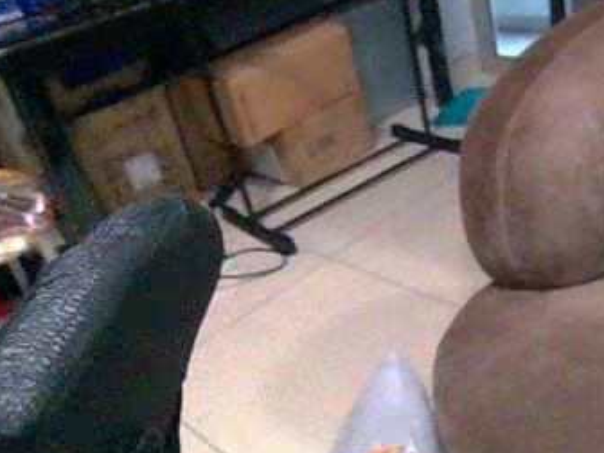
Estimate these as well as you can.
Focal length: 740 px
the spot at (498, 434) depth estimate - 72 cm
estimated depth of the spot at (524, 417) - 71 cm
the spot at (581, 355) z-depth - 75 cm
